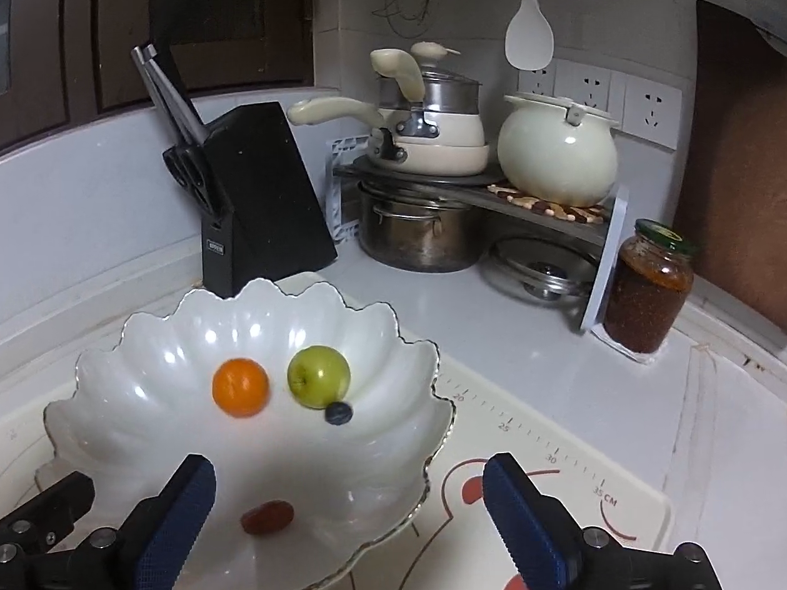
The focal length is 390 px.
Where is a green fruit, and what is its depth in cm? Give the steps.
Position in the image: (319, 370)
Opposite edges: (290, 390), (347, 362)
Size in the image = √((347 - 290)² + (390 - 362)²) = 64 px
Actual size ≈ 4.9 cm
Distance = focal length × actual size / size in the image = 390 × 4.9 / 64 = 29.9 cm
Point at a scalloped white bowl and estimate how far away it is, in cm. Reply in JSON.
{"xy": [142, 407], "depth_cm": 29.3}
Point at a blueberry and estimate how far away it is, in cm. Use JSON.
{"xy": [337, 413], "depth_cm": 28.5}
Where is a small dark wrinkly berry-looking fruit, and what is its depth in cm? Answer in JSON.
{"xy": [274, 515], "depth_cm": 21.5}
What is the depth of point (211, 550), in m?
0.21
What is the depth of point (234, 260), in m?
0.42
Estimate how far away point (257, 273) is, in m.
0.45
